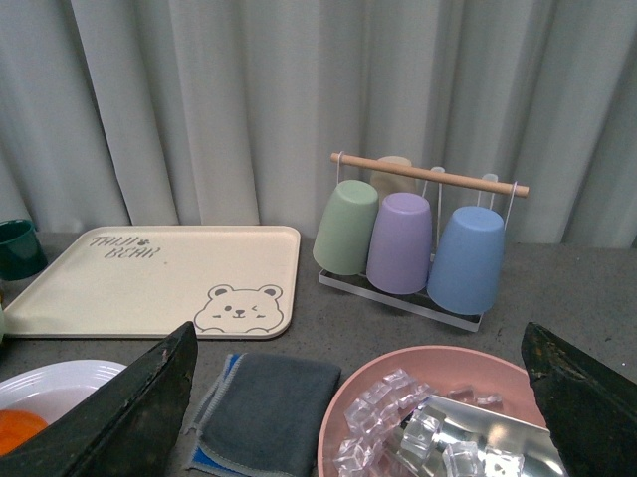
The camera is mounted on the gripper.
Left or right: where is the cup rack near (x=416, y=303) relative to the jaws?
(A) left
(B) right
B
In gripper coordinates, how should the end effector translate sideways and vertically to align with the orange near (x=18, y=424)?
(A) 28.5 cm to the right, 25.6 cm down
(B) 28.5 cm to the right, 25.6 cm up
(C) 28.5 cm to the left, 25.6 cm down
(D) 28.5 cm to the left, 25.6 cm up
C
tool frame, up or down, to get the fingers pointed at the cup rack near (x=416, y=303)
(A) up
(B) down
B
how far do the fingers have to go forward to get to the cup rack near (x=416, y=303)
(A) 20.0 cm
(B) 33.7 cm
B
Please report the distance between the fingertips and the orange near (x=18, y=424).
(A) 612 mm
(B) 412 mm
B
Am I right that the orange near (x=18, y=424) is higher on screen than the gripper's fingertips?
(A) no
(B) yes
A
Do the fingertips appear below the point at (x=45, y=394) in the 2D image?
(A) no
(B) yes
A
